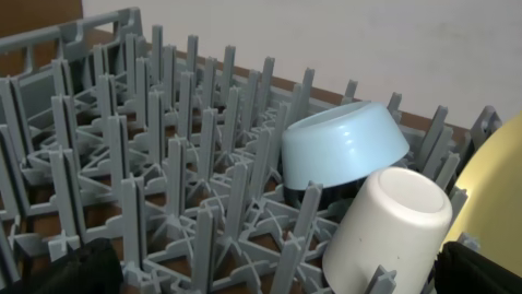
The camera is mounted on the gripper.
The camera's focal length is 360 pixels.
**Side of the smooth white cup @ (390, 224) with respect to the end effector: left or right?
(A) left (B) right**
B

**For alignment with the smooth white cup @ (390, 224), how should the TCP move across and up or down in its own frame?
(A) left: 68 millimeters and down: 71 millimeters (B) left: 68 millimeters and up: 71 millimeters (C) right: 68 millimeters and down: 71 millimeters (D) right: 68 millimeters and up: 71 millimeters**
C

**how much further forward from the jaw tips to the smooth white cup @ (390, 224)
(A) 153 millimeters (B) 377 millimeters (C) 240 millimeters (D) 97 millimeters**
D

